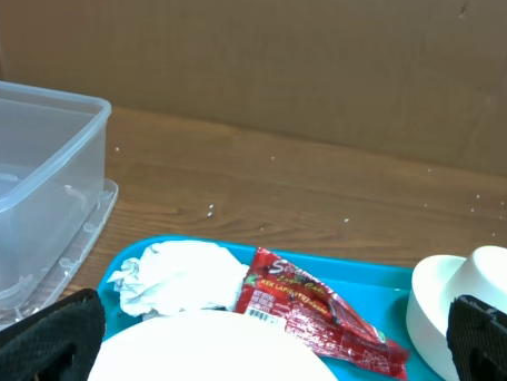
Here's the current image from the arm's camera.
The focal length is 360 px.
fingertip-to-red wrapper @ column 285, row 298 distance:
0.194m
